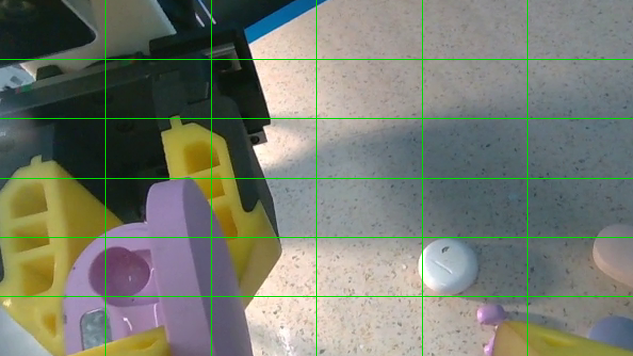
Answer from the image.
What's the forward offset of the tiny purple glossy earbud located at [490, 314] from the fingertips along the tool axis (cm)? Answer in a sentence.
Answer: The along-axis distance from the fingertips to the tiny purple glossy earbud located at [490, 314] works out to 18 cm.
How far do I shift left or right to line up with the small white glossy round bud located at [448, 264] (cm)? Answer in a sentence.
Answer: Laterally, the small white glossy round bud located at [448, 264] lies away from the gripper tips by 9 cm to the right.
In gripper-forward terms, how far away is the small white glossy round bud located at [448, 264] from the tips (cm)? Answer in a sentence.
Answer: The fingertips would draw level with the small white glossy round bud located at [448, 264] after a forward move of 22 cm.
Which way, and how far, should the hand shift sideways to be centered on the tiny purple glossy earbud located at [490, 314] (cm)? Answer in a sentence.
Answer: The left/right gap between the gripper fingers and the tiny purple glossy earbud located at [490, 314] measures 11 cm to the right.
